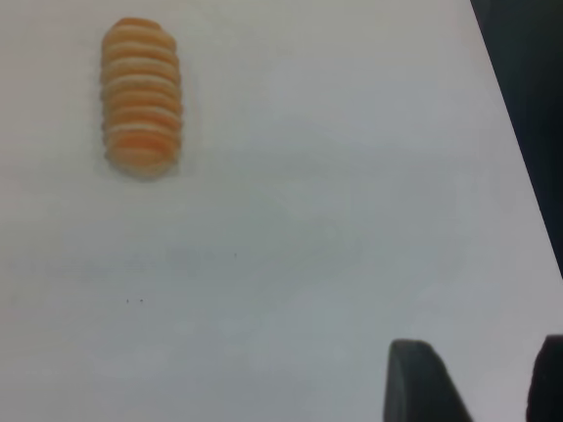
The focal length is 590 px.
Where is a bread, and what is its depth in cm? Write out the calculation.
Pixel: (142, 97)
Opposite edges: (102, 99), (180, 95)
Size in the image = √((180 − 102)² + (99 − 95)²) = 78 px
Physical size ≈ 6.3 cm
Depth = focal length × physical size ÷ size in the image = 590 × 6.3 ÷ 78 = 47.7 cm
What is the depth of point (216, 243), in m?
0.46
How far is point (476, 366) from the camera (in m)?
0.43
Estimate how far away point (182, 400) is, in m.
0.41
